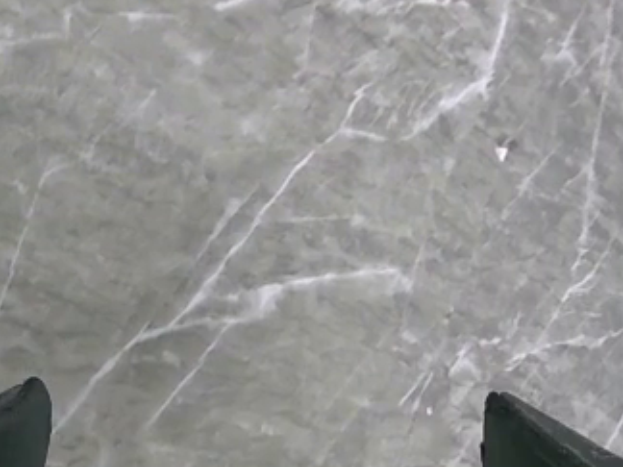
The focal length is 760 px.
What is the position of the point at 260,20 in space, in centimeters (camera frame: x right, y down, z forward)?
(-2.4, -9.7, 35.8)

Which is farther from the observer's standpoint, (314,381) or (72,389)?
(314,381)

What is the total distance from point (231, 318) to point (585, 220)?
0.906 feet

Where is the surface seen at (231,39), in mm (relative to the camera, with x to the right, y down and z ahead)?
(-36, -86, 347)

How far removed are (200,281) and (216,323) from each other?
0.066 ft

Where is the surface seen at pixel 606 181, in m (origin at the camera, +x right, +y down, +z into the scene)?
(0.199, -0.034, 0.519)

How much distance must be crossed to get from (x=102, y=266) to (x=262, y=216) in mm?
81

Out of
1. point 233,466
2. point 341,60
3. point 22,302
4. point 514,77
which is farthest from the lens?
point 514,77

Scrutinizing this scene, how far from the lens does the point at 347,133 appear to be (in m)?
0.384

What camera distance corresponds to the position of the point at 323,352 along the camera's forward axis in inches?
14.29

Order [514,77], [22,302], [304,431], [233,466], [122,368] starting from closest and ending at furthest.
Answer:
[22,302] < [122,368] < [233,466] < [304,431] < [514,77]

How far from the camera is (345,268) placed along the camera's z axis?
376 mm

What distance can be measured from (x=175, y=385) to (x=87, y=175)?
0.308 ft

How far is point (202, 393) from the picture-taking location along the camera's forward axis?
32.2 centimetres

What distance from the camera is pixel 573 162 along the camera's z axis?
49.7cm

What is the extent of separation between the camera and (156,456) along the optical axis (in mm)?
306

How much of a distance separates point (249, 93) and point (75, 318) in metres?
0.130

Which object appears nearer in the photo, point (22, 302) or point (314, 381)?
point (22, 302)

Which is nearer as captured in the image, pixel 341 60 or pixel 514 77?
pixel 341 60

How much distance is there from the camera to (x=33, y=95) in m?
0.291

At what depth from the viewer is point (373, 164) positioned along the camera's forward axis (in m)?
0.393

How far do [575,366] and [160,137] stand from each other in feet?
1.023

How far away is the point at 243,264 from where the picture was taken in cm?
34.0
